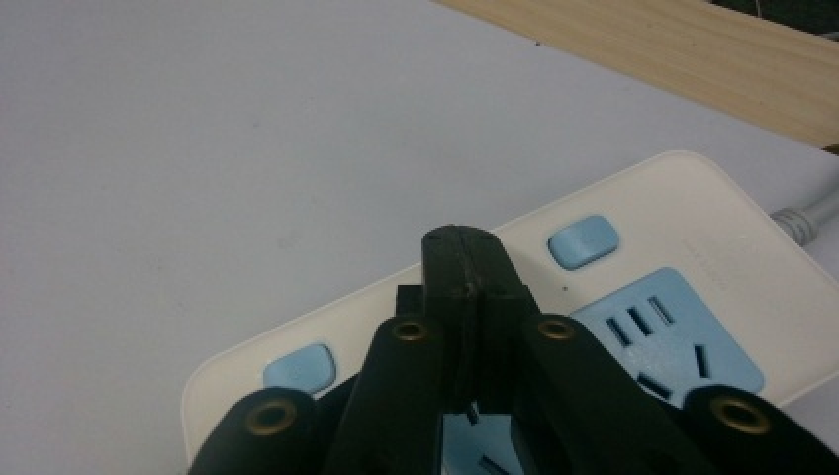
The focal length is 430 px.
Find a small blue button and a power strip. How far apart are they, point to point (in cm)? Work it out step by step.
Small blue button: at (584, 242), depth ≈ 11.7 cm
Power strip: at (653, 256), depth ≈ 11.6 cm
Difference across the image ≈ 1.9 cm
Depth difference = 11.7 − 11.6 = 0.1 cm
Straight-line distance = √(difference across the image² + depth difference²) = √(1.9² + 0.1²) = 1.9 cm
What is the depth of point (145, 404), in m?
0.140
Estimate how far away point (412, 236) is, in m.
0.160
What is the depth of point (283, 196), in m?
0.174
